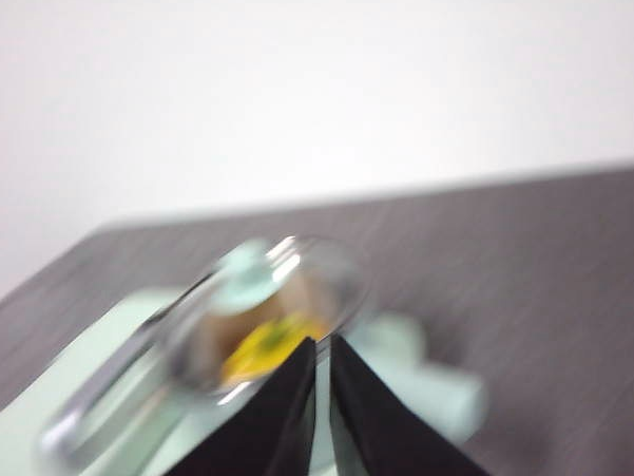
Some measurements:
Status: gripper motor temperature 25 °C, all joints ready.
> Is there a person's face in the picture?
No, there isn't.
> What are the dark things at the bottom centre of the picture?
They are the tips of the gripper's two dark fingers.
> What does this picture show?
A blurry view past dark gripper fingers shows a shiny rounded item with something yellow in it, among pale green objects, with a dark grey surface and a white background behind.
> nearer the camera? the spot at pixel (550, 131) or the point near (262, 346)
the point near (262, 346)
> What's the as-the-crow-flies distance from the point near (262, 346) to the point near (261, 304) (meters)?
0.057 meters
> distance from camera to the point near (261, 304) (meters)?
0.326 meters
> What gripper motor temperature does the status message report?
25 °C
